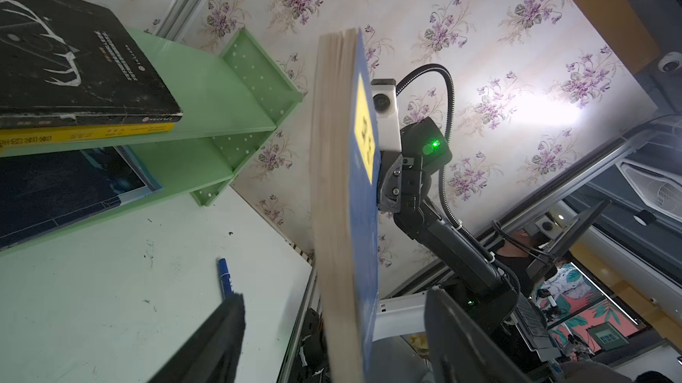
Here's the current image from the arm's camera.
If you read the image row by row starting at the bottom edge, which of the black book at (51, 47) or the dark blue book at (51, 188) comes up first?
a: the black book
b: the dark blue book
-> b
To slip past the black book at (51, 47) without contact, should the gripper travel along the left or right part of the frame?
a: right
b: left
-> a
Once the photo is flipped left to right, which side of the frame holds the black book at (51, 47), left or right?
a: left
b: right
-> b
